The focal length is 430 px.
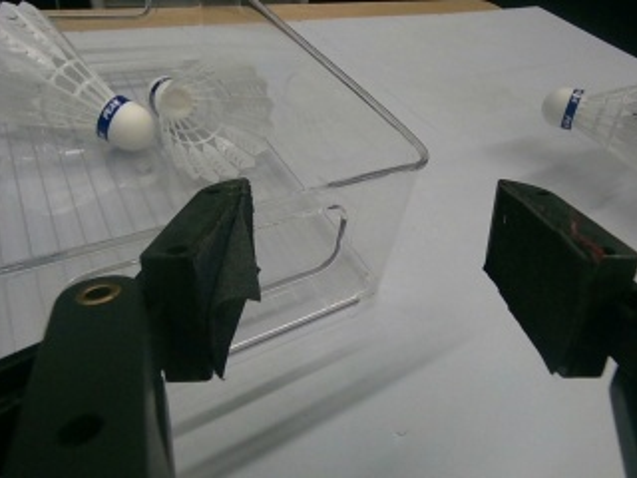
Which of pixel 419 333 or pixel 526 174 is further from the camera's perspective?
pixel 526 174

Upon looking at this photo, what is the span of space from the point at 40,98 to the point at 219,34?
21.1 centimetres

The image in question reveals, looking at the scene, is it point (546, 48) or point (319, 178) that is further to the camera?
point (546, 48)

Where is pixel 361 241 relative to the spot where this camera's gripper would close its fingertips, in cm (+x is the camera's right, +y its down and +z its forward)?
(0.4, 0.6, 5.8)

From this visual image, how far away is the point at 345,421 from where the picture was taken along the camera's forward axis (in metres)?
0.159

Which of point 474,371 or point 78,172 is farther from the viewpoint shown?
point 78,172

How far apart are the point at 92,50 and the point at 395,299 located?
0.988 ft

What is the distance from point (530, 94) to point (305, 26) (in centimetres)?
23.5

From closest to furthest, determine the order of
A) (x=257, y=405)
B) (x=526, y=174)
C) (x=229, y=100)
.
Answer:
(x=257, y=405)
(x=229, y=100)
(x=526, y=174)

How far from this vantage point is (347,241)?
160 mm

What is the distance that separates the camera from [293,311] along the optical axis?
0.188m

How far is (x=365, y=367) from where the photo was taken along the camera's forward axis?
0.577ft

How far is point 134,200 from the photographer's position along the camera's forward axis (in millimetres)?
229

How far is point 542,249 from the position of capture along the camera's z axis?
8.5cm

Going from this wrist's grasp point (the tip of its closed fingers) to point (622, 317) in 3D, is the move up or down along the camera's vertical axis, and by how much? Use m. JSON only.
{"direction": "down", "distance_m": 0.018}

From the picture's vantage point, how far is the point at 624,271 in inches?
2.81

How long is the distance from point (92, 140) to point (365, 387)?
207mm

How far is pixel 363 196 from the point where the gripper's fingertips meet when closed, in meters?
0.039

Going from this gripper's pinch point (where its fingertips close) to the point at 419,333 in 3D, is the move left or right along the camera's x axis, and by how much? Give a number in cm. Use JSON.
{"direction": "right", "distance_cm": 3.2}

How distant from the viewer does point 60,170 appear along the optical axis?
23.7 centimetres

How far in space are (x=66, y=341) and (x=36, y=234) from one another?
0.167 m

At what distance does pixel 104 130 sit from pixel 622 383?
0.246 m

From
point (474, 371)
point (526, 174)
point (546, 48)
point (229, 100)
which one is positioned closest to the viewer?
point (474, 371)

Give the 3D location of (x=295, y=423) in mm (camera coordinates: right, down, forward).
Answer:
(-8, 66, 156)

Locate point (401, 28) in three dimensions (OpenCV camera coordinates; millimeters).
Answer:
(94, -239, 484)

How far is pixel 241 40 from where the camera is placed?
38.8cm

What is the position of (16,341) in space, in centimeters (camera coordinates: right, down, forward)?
(-11.0, 3.8, 16.6)
